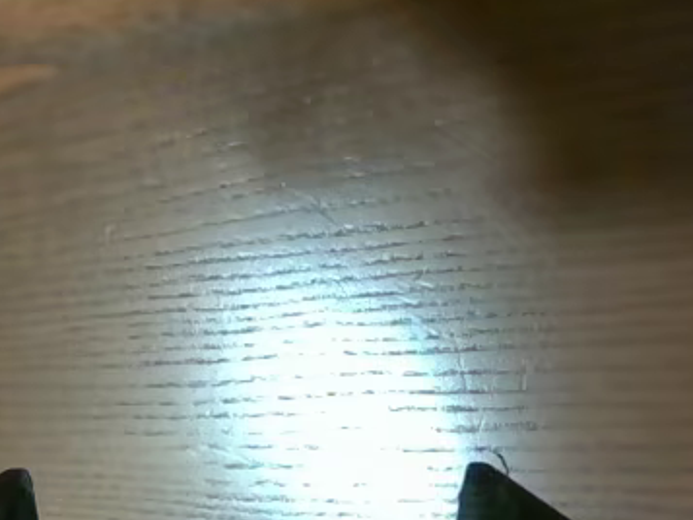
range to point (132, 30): 133 mm.
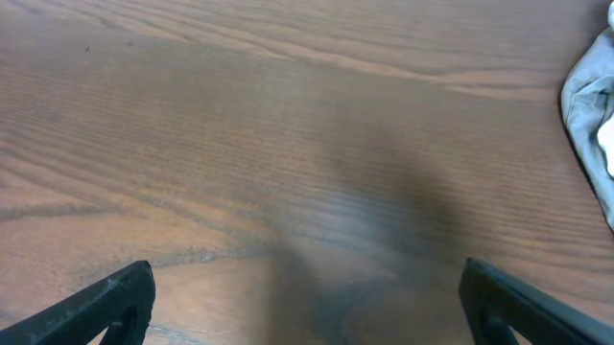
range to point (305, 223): 203 mm.
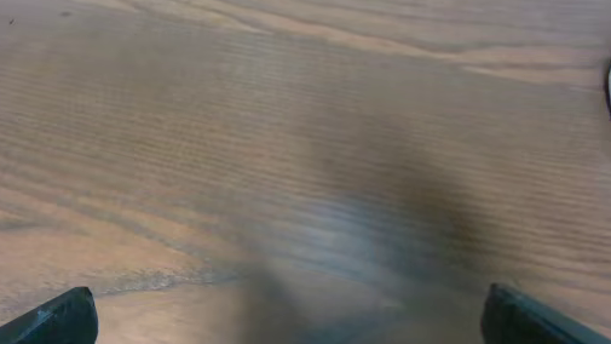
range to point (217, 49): 277 mm.
